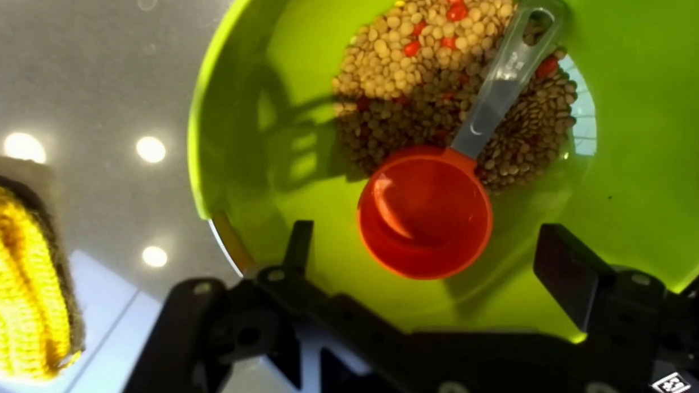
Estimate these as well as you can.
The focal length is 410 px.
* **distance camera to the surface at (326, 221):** 21.4 cm
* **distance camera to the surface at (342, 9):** 17.2 cm
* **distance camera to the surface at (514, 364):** 8.6 cm
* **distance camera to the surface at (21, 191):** 26.1 cm
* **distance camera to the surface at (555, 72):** 18.5 cm
